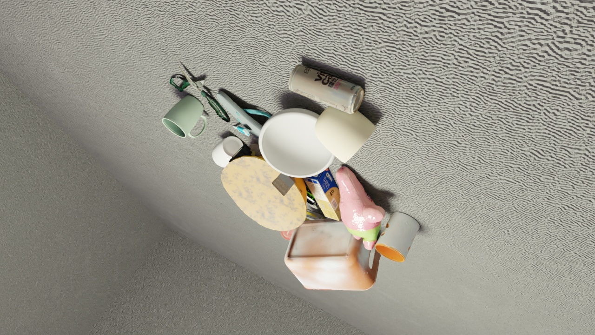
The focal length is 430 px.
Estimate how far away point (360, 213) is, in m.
1.062
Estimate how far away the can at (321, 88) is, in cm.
80.3
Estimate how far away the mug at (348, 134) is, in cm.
85.9
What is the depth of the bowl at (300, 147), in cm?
97.7
